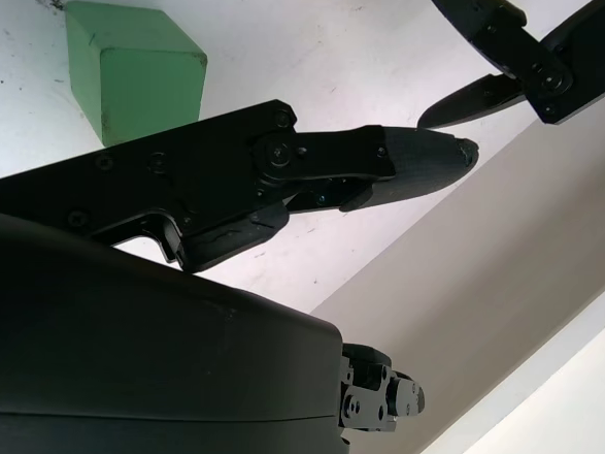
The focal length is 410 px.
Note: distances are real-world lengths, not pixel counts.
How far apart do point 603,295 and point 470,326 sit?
1.008 feet

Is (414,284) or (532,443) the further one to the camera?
(414,284)

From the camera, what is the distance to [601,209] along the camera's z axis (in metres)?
0.913

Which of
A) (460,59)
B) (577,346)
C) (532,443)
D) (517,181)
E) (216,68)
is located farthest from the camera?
(517,181)

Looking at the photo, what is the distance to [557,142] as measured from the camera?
853 millimetres

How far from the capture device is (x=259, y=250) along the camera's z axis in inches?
17.32

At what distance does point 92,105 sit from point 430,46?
30.1cm

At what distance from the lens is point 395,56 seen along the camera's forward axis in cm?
34.7

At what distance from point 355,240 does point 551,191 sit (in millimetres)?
644

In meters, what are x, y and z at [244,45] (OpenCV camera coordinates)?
(-0.036, -0.113, 0.253)

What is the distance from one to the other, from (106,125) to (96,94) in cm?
1.4

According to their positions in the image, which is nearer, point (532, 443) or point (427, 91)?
point (427, 91)

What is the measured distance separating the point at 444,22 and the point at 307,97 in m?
0.149

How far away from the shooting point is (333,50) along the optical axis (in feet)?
0.985

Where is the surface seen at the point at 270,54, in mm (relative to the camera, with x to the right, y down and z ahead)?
(-21, -115, 269)

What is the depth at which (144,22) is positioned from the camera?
191 mm

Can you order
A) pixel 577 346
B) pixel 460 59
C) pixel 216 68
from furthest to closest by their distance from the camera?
pixel 577 346 > pixel 460 59 > pixel 216 68

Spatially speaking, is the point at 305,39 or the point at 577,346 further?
the point at 577,346

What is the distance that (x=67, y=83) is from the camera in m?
0.208

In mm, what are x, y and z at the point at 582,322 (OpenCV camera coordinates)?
(426, 145, 604)

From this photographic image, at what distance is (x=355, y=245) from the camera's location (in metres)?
0.578

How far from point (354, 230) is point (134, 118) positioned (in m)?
0.388

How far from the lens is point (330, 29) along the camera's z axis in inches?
11.20
